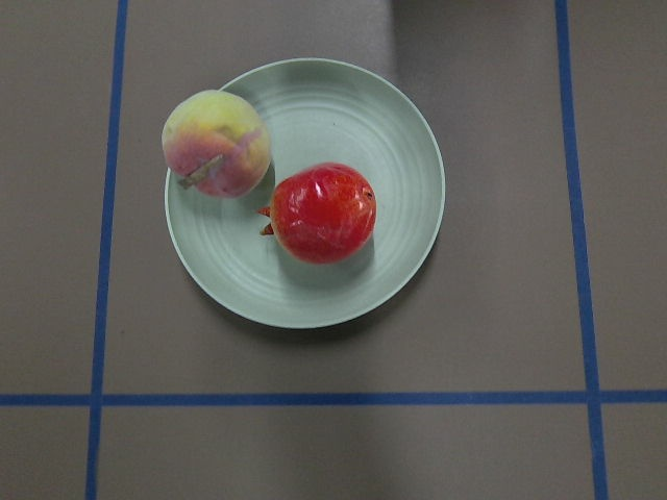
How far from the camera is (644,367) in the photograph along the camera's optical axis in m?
0.376

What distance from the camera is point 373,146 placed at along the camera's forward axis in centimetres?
41.2

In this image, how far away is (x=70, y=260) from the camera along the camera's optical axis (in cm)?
42.9

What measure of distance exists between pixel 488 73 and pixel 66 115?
1.270ft

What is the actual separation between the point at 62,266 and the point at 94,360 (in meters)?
0.090

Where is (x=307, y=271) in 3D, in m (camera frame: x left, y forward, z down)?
(0.022, 0.405, 0.020)

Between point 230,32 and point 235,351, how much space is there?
291 millimetres

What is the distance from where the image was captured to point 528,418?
37.8cm

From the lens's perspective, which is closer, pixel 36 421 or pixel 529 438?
pixel 529 438

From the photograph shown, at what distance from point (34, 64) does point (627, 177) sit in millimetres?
547

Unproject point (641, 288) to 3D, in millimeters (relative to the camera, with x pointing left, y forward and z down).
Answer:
(-247, 384, 32)

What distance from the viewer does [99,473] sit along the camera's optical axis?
0.401 metres

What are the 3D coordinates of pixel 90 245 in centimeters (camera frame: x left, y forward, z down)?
(21.8, 43.0, -0.3)

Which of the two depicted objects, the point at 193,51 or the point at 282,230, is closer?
the point at 282,230

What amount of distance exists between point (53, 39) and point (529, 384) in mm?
533

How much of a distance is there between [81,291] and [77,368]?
67 millimetres

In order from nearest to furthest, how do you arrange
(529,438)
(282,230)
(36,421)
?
(282,230), (529,438), (36,421)

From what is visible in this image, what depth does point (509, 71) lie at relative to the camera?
1.372 ft

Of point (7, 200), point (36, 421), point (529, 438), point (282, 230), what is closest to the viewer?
point (282, 230)

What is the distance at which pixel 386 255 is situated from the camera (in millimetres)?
397

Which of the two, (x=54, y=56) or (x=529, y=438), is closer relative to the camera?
(x=529, y=438)

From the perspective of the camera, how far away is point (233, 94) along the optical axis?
16.00 inches

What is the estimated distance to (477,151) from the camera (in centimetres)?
41.1
